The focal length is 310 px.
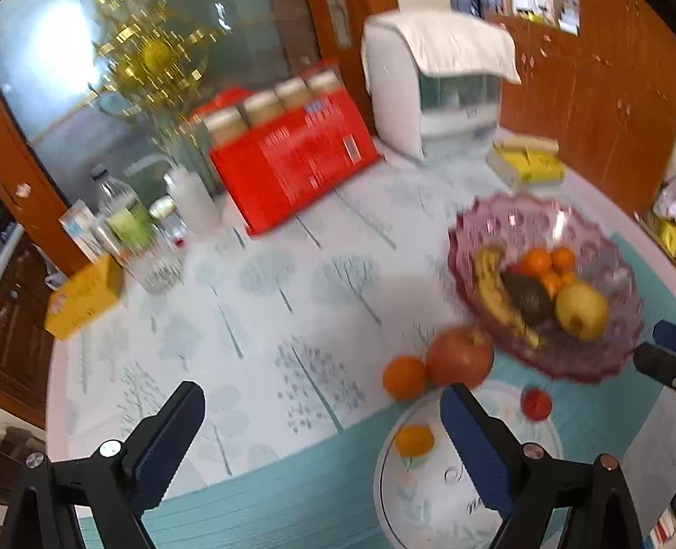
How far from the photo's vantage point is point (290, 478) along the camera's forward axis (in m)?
0.250

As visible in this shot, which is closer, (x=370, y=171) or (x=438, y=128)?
(x=438, y=128)

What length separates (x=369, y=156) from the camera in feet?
1.761

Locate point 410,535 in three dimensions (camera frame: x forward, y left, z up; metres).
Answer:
(0.198, -0.072, -0.234)

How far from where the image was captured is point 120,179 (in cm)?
42.2

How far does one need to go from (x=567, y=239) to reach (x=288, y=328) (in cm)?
40.9

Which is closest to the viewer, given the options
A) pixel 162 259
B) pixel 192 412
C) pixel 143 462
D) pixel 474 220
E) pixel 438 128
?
pixel 143 462

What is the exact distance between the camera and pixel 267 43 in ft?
1.544

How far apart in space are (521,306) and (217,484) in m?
0.376

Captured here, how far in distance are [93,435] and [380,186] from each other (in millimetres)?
615

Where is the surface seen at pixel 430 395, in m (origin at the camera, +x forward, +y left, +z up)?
(0.288, -0.098, -0.122)

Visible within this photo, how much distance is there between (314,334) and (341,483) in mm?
173

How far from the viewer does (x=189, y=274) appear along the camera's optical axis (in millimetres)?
454

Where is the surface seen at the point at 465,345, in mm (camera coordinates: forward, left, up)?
(261, -119, -63)

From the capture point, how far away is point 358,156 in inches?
20.47

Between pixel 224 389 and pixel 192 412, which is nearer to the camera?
pixel 192 412

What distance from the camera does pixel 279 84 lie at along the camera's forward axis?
0.432 meters

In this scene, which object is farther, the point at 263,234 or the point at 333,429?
the point at 263,234

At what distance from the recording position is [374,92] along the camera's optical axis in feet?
1.710

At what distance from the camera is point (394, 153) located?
59.8 cm

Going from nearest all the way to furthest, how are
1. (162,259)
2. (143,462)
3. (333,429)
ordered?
(143,462)
(333,429)
(162,259)

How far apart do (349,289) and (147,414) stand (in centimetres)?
31.2

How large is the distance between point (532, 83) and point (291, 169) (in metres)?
1.992
